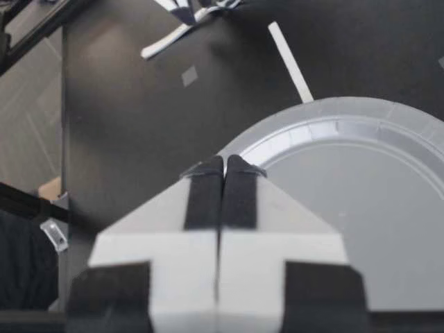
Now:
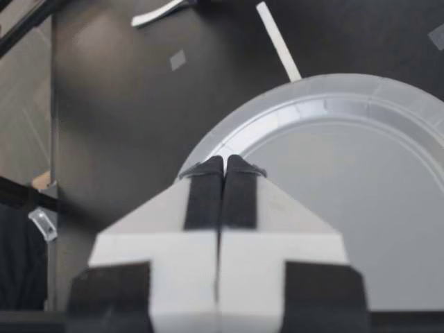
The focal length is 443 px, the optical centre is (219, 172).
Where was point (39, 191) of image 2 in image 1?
[51, 202]
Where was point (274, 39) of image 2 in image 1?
[286, 59]
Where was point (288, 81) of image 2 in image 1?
[300, 102]
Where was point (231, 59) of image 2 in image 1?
[243, 77]
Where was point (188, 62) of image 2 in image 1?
[199, 78]
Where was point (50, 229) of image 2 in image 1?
[61, 240]
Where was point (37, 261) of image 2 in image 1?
[41, 267]
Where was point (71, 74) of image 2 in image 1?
[82, 86]
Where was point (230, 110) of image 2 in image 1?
[242, 128]
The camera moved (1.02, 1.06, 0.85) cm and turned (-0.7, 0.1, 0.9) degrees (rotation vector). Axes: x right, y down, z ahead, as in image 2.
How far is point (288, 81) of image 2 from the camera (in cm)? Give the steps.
Same point in image 1: (300, 102)
Lens distortion: small
With the camera's turn undone = (300, 102) rotated by (0.7, -0.1, -0.9) degrees = (298, 95)
Parallax in y = 95 - 81 = 14 px
Pixels from centre = 95 - 172 = -77 px
Depth = (focal length · move down - pixels from centre · move ahead) / parallax = (443 · 1.06 - (-77) · 0.85) / 14 = (469.58 - (-65.45)) / 14 = 535.03 / 14 = 38.2 cm
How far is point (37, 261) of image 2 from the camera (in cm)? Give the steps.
Same point in image 1: (41, 267)
Lens distortion: small
With the camera's turn undone = (41, 267) rotated by (0.7, -0.1, -0.9) degrees = (42, 264)
Parallax in x = 42 - 37 = 5 px, too small to triangulate
Depth by eye ≈ 111.0 cm
